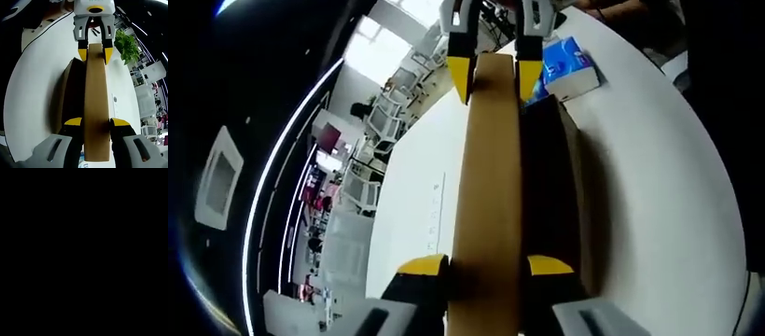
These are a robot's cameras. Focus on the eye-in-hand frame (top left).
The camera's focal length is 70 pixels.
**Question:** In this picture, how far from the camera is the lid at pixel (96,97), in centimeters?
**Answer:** 12.2

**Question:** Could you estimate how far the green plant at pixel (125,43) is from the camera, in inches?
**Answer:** 19.3

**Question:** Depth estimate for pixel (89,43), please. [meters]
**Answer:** 0.560

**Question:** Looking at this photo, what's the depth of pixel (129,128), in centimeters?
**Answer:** 6.3

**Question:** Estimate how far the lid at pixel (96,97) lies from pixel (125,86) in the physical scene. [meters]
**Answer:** 0.667

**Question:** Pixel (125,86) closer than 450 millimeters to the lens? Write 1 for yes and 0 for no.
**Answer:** 0

